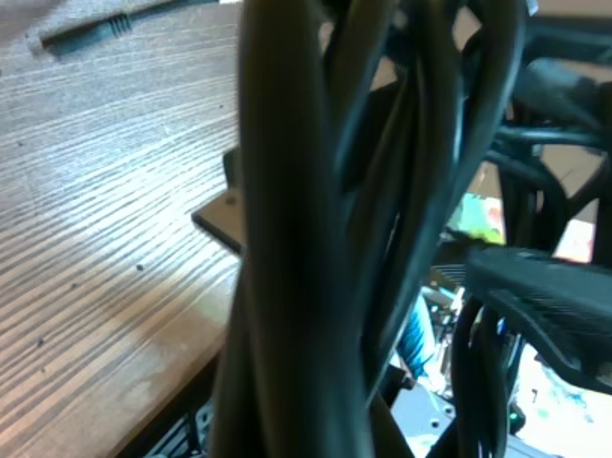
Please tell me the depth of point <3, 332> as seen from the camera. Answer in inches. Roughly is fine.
~10 inches
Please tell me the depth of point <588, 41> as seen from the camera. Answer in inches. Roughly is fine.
~4 inches
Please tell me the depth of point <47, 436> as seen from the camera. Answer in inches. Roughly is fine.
~12 inches
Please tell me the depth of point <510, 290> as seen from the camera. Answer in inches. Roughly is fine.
~4 inches
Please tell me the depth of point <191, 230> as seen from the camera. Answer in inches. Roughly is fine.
~15 inches
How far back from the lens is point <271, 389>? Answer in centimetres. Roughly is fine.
~6 centimetres
